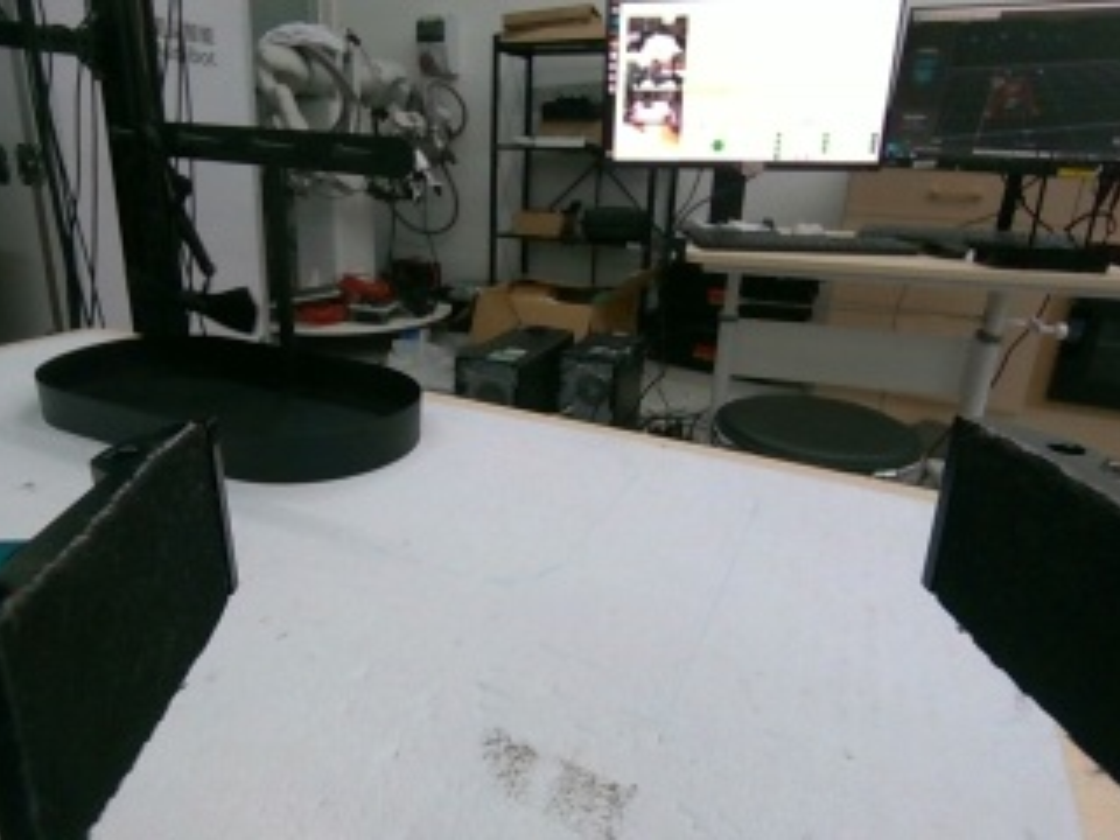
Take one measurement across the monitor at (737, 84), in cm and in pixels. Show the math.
Real span ≈ 59.4 cm
Endpoints: (607, 84), (890, 84)
Span in pixels = 890 - 607 = 283 px
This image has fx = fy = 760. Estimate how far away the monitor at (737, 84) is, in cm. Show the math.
Distance = focal length * real span / span in pixels = 760 * 59.4 / 283 = 159.5 cm
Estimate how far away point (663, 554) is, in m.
0.370
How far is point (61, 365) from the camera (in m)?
0.565
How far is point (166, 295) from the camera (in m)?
1.324
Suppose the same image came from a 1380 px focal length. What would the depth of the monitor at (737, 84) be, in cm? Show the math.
Distance = focal length * real span / span in pixels = 1380 * 59.4 / 283 = 289.7 cm
